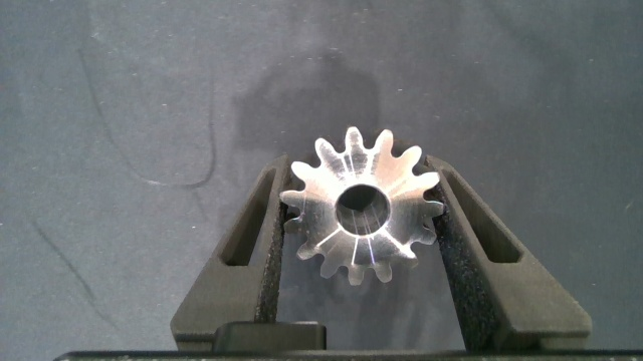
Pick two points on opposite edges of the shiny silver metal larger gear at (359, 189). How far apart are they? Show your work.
True span ≈ 4.3 cm
Opposite edges: (350, 127), (372, 268)
Apparent span = sqrt((372 - 350)^2 + (268 - 127)^2) = 143 px
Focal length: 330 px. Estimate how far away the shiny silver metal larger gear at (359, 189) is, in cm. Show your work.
Depth = focal length * true span / apparent span = 330 * 4.3 / 143 = 9.9 cm
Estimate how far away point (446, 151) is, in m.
0.143
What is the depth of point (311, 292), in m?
0.156
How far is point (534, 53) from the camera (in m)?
0.136
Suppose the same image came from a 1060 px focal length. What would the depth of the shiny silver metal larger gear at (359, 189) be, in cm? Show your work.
Depth = focal length * true span / apparent span = 1060 * 4.3 / 143 = 31.9 cm
